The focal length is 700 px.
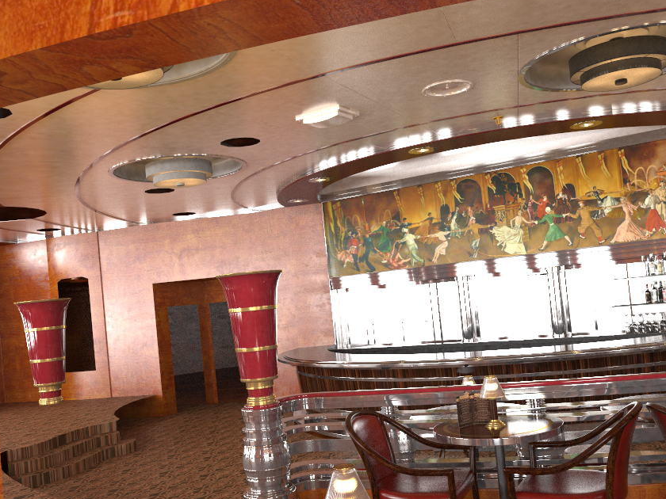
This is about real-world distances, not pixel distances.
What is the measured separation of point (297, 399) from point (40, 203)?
731 centimetres

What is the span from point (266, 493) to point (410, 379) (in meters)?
4.55

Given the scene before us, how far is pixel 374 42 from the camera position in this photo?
5.02 meters

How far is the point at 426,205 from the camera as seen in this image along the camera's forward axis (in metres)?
11.4

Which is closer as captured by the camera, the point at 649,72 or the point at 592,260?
the point at 649,72

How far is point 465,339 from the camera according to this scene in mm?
10974

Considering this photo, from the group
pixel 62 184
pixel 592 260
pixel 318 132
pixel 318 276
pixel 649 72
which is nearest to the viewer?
pixel 649 72

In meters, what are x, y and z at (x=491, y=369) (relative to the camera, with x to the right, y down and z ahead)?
(1.76, 1.33, 7.74)

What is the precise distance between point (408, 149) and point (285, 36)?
6.93 metres

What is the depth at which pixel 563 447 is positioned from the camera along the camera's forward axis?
3.73m

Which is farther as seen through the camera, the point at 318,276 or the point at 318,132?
the point at 318,276

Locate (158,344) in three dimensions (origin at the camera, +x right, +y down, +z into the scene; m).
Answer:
(-3.21, 1.75, 12.96)

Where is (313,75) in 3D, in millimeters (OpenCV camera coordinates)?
(-153, -1374, 5621)

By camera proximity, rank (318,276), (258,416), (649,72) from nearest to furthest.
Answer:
1. (258,416)
2. (649,72)
3. (318,276)

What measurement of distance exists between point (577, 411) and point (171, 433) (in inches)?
245

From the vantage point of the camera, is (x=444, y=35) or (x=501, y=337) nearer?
(x=444, y=35)

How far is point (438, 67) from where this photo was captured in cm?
572

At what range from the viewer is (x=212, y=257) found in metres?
12.9

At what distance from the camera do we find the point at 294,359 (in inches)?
392

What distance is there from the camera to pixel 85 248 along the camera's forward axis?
13.5 m

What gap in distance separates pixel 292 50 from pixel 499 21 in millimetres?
1446

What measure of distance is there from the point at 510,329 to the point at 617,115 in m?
4.09

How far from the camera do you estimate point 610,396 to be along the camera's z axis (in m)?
7.50
